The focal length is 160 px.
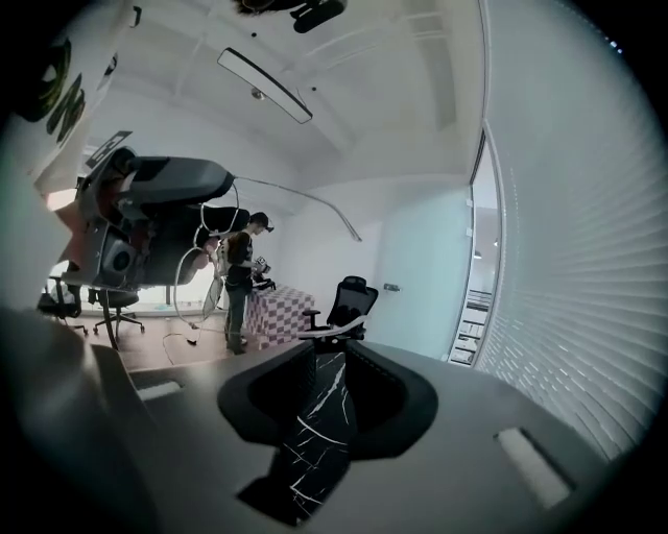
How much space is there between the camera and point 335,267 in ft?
8.075

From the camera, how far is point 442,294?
1.569 m

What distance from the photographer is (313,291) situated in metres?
2.666

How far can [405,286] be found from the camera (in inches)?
71.51

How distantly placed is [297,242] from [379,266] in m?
1.720

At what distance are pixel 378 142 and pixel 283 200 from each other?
222.7cm

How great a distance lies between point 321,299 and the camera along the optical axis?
8.325 ft

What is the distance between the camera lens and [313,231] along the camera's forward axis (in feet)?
9.314

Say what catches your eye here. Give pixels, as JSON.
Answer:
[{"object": "person", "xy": [242, 282]}]

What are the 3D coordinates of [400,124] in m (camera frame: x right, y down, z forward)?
(1.082, -2.288, 1.942)

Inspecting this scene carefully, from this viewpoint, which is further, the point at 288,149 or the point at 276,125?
the point at 288,149

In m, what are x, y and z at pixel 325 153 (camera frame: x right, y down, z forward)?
(-0.185, -2.422, 3.007)

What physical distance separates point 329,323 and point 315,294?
0.773 meters

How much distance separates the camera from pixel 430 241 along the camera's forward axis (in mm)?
1690

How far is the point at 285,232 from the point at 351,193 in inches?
66.20

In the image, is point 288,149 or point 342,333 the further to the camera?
point 288,149

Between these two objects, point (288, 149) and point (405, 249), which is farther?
point (288, 149)

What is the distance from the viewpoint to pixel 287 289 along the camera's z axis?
6.941 ft
